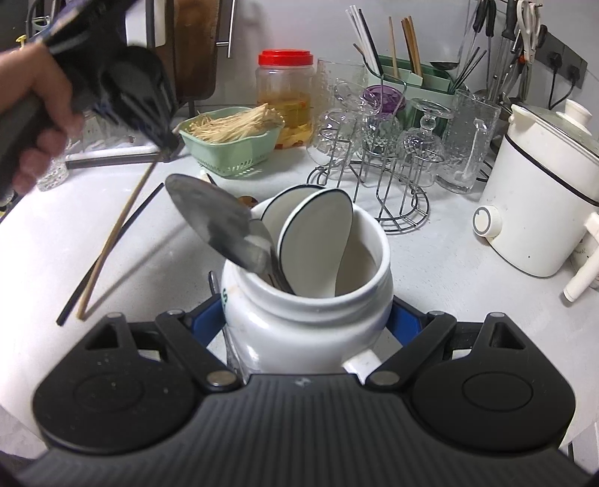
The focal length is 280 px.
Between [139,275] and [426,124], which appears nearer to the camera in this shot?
[139,275]

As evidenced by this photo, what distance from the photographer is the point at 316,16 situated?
38.5cm

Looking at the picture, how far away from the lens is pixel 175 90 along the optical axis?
39.1 cm

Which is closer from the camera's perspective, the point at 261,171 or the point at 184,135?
the point at 184,135

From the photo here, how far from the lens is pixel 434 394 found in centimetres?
4.7

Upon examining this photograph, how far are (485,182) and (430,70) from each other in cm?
23.6

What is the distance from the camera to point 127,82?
161mm

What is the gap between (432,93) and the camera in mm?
364

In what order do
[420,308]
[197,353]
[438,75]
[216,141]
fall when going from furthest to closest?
1. [438,75]
2. [216,141]
3. [420,308]
4. [197,353]

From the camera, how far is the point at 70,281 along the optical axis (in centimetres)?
21.6

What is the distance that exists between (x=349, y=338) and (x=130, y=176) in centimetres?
42.9

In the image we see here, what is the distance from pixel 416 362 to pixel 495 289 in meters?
0.266

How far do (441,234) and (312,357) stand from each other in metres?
0.285

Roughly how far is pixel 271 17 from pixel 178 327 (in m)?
0.520

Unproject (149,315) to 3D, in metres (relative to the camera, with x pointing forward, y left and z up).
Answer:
(0.206, 0.135, -0.074)

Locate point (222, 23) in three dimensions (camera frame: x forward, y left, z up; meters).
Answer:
(0.363, 0.141, 0.357)

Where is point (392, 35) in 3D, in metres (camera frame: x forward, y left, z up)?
(0.364, -0.148, 0.328)

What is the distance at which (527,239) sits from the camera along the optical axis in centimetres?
24.5

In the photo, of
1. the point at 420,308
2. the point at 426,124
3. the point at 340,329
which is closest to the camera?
the point at 340,329

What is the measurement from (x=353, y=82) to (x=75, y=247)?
45.4 centimetres

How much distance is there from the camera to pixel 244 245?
87 millimetres

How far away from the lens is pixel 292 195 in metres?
0.117

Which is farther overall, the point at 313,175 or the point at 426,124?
the point at 313,175
